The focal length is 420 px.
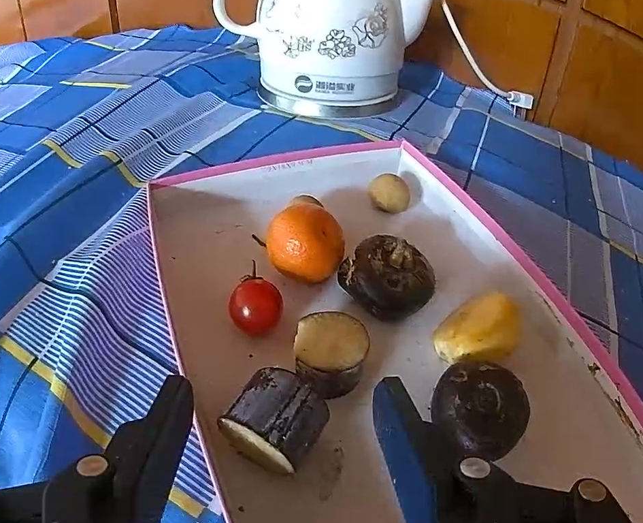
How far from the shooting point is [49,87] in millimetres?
455

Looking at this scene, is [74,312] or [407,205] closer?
[74,312]

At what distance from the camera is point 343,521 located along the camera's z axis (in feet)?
0.455

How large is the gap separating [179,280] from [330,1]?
276 millimetres

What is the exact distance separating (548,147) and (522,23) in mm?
165

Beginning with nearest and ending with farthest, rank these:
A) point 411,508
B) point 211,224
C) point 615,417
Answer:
point 411,508, point 615,417, point 211,224

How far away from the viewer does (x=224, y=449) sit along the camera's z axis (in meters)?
0.155

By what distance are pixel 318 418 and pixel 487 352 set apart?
0.086 meters

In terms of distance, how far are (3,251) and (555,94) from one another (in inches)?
23.52

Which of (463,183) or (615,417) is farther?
(463,183)

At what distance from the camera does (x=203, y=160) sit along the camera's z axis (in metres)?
0.313

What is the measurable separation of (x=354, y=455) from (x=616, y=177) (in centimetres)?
44.0

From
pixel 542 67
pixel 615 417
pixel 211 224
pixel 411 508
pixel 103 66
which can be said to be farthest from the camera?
pixel 103 66

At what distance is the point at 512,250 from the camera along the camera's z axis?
224mm

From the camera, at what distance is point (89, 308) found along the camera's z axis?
7.19 inches

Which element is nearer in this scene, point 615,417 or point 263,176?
point 615,417

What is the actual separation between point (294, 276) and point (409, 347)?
68mm

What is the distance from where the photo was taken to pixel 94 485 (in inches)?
2.48

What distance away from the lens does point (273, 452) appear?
131 millimetres

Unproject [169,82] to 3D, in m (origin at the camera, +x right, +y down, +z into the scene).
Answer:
(-0.162, -0.198, 0.407)

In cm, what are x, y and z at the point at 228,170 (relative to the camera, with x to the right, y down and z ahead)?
(-5.8, -5.8, 25.8)

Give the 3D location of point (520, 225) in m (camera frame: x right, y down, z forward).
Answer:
(0.151, -0.028, 0.291)

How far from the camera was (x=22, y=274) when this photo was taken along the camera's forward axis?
20.4 centimetres
